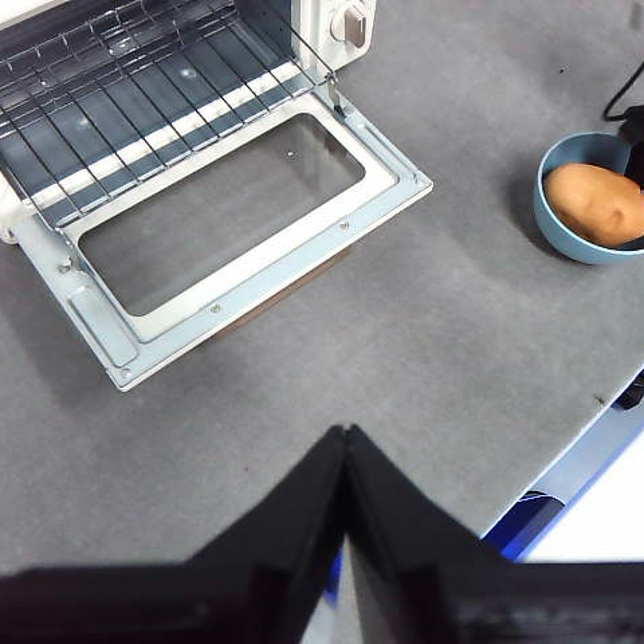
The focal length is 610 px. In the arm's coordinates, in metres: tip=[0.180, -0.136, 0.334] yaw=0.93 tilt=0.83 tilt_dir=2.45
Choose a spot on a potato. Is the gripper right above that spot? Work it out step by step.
Potato: at (600, 204)
Going straight down, the gripper lands at: (324, 583)
Error right in the picture ≈ 0.218 m
Error up in the picture ≈ 0.273 m
Picture right, in the arm's axes = (cos(yaw), sin(yaw)) = (cos(0.93), sin(0.93)) = (0.598, 0.802)
Picture up, in the arm's axes = (-sin(yaw), cos(yaw)) = (-0.802, 0.598)
Move = error right * picture right + error up * picture up = 0.218 * (0.598, 0.802) + 0.273 * (-0.802, 0.598) = (-0.089, 0.338) m
New position = tip + move = (0.180, -0.136) + (-0.089, 0.338) = (0.091, 0.202) m
Length of the move = sqrt((-0.089)^2 + 0.338^2) = 0.350 m
Lined up (within 0.02 m)? 0.350 >= 0.02, so no
